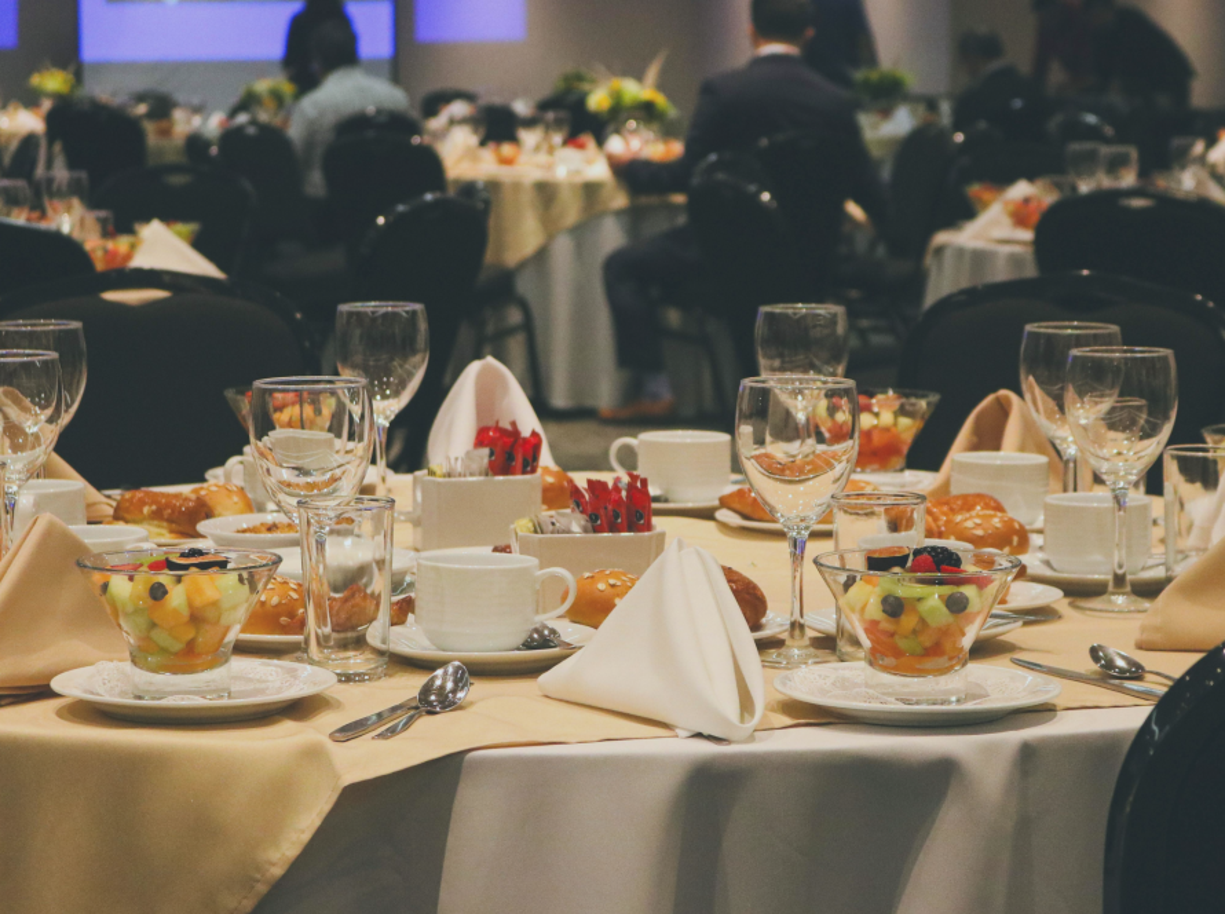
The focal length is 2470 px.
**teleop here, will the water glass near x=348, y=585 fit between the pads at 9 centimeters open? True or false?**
True.

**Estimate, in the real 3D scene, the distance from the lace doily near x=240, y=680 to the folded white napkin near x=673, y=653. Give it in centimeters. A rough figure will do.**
~27 centimeters.

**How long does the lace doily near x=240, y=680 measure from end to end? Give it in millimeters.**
~136 millimeters.

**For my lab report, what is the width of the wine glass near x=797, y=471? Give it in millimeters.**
~69 millimeters.

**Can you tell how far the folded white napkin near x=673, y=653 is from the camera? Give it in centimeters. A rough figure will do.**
~145 centimeters.

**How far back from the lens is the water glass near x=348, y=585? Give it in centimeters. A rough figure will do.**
~155 centimeters.

